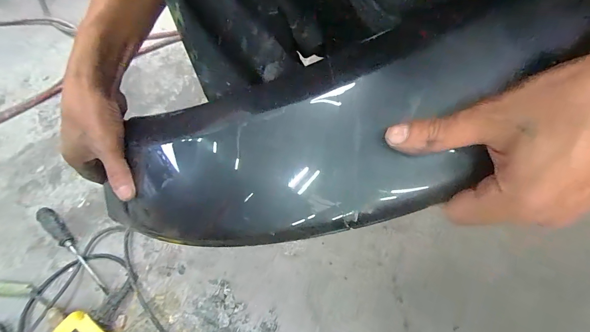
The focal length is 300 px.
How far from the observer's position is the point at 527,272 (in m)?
0.48

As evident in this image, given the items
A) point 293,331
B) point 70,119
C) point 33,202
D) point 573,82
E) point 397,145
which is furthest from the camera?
point 33,202

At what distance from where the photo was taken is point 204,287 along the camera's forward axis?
49.8 cm

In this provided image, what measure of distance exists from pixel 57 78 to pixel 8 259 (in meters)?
0.50

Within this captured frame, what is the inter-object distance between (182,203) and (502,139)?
0.30 m

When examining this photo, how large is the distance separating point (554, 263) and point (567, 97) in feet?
1.63

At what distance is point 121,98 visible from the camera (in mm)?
343

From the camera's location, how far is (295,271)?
50.3 cm

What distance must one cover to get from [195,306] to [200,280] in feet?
0.13

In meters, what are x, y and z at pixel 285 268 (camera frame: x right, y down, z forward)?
(-0.017, 0.176, 0.506)

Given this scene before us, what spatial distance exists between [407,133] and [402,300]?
387mm

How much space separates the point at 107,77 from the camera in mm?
317

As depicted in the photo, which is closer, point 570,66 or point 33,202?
point 570,66

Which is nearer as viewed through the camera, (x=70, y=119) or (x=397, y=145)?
(x=397, y=145)

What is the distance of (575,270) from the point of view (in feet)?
1.56

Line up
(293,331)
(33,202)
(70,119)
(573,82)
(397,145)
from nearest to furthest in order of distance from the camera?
(573,82), (397,145), (70,119), (293,331), (33,202)

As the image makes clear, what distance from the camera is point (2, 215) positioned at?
1.887 feet

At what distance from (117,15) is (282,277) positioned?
42.9 cm

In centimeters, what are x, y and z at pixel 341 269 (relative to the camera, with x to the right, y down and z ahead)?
(7.9, 17.7, 50.6)

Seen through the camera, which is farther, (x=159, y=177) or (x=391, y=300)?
(x=391, y=300)

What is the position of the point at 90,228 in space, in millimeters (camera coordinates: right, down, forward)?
(-384, 117, 556)

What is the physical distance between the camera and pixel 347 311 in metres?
0.47

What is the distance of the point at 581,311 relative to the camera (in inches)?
17.73
